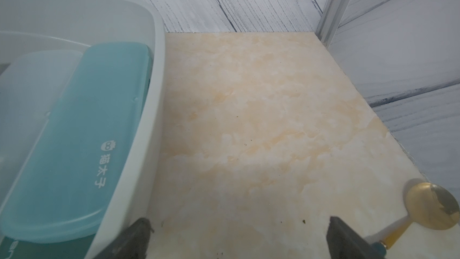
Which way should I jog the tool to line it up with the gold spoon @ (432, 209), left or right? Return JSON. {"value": "right"}
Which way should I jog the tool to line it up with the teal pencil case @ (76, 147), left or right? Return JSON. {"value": "left"}
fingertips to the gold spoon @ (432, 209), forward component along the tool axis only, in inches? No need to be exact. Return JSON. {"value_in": 2}
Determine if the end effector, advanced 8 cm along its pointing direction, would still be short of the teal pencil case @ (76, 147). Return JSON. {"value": false}
